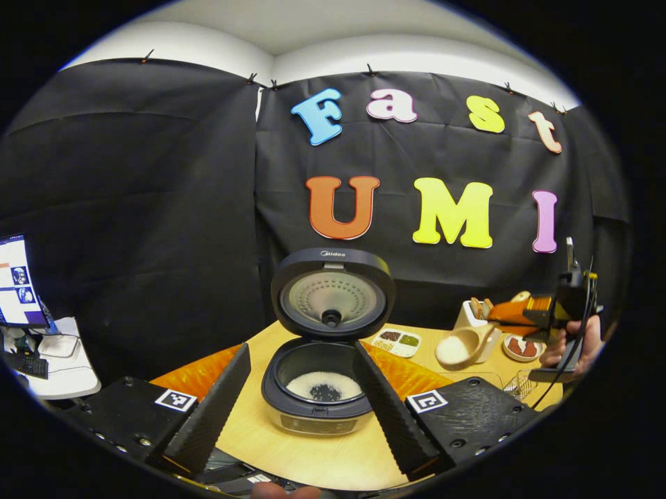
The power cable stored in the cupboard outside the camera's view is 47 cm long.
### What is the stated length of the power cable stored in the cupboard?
47 cm

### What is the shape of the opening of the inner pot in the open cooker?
Round

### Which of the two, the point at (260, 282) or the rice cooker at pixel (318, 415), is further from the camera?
the point at (260, 282)

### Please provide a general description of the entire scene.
A wide-angle view shows an open rice cooker with white and dark contents on a light wooden table, framed by the two jaws of a gripper. Small dishes of food and a wooden bowl stand to the right, where a hand holds another gripper-like device. Large colourful letters are fixed to the dark curtain behind, and part of a monitor and a keyboard is visible on a white desk at the left.

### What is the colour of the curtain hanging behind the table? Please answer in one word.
Black

